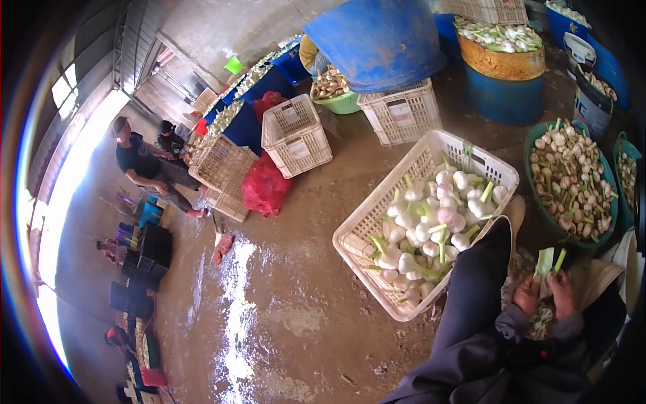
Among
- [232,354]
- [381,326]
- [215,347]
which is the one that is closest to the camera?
[381,326]

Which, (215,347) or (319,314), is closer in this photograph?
(319,314)

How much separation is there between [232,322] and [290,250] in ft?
2.147

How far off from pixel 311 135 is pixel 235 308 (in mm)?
1143

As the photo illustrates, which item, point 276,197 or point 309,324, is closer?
point 309,324

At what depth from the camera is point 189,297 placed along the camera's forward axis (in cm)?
143.9

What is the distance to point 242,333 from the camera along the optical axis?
948mm

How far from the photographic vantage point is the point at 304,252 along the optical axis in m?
1.009

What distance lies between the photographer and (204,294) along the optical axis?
51.86 inches

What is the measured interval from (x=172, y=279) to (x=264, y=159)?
209.2 cm

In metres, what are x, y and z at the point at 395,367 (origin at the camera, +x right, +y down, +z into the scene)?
(0.216, 0.599, 0.559)

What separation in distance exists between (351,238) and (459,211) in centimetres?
36.5

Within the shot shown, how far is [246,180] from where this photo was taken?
125.6 centimetres

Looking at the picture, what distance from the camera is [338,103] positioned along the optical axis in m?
1.206

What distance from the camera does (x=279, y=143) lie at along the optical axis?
1.026m

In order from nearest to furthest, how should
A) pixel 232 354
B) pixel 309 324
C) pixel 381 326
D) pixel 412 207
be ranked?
pixel 412 207 → pixel 381 326 → pixel 309 324 → pixel 232 354

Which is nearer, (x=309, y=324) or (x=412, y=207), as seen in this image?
(x=412, y=207)

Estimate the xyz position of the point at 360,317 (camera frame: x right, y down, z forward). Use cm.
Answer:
(9.3, 44.4, 72.3)

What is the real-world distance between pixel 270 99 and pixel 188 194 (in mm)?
1647

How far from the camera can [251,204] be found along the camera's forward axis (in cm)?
124.7

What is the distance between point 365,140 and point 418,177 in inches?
23.28

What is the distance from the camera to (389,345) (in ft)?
2.020

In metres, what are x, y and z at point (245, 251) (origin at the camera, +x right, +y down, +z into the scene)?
(-0.600, 0.309, 1.241)
